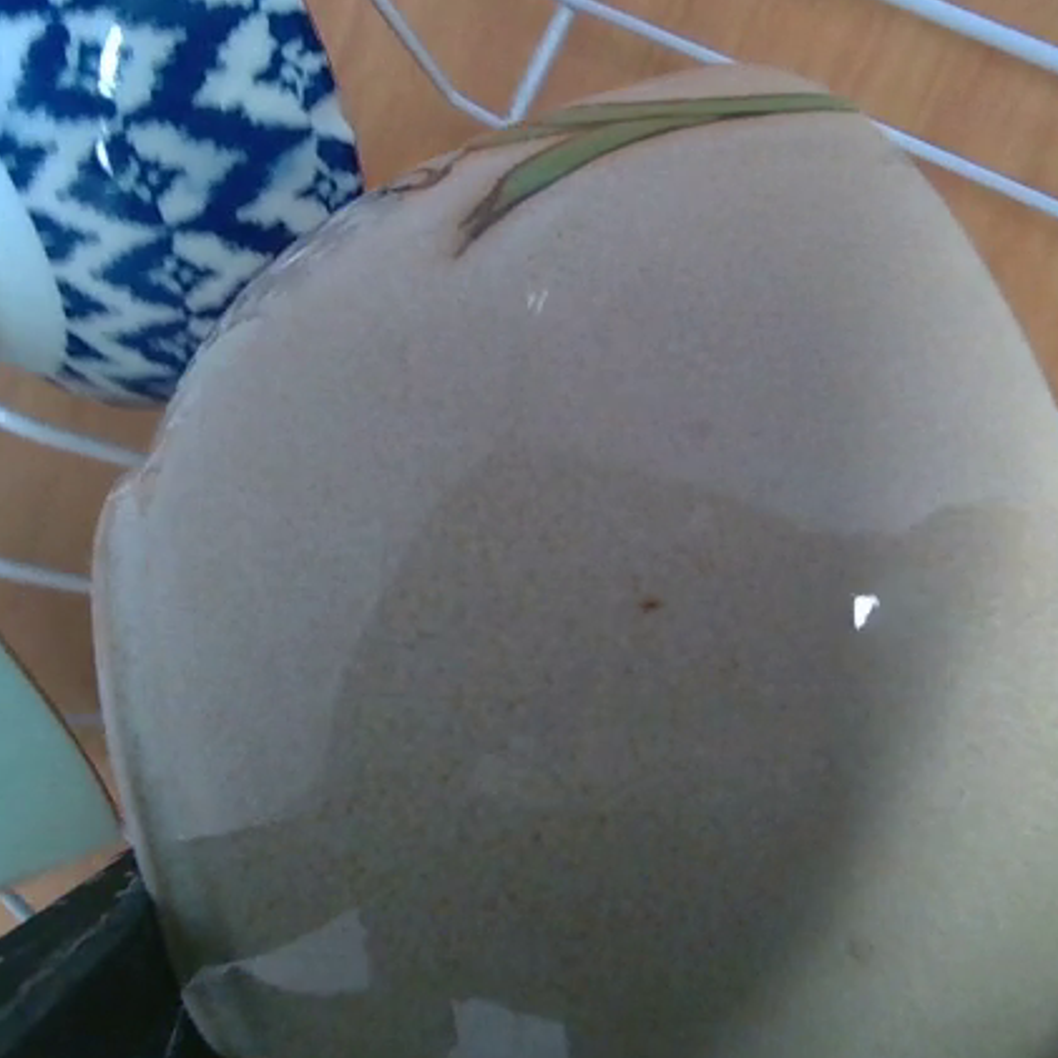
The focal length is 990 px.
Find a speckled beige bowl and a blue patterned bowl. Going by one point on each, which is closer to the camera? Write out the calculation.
Speckled beige bowl: pixel (624, 709), depth ≈ 6.1 cm
Blue patterned bowl: pixel (139, 74), depth ≈ 13.7 cm
Compare the depths: 6.1 < 13.7
Answer: speckled beige bowl
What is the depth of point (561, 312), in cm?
6.5
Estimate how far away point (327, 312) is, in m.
0.070
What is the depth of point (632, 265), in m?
0.066
